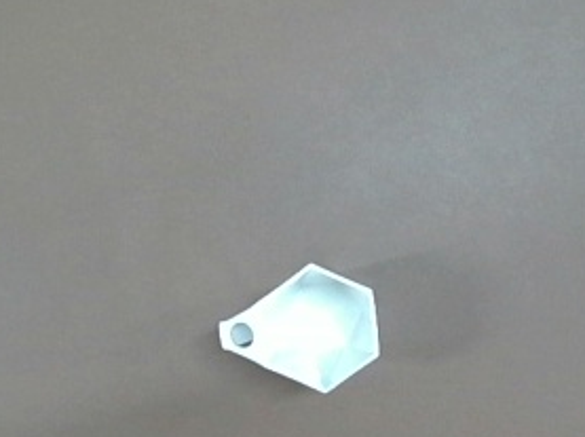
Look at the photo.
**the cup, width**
around 95 millimetres

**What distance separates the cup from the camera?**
around 581 millimetres

